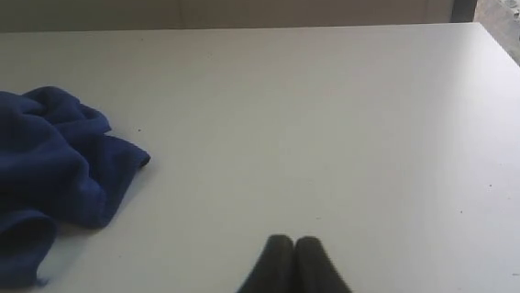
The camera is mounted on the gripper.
Should you shift left or right to be lined up with the towel located at (x=55, y=171)? left
would 13 centimeters of forward travel leave the gripper short of the towel located at (x=55, y=171) yes
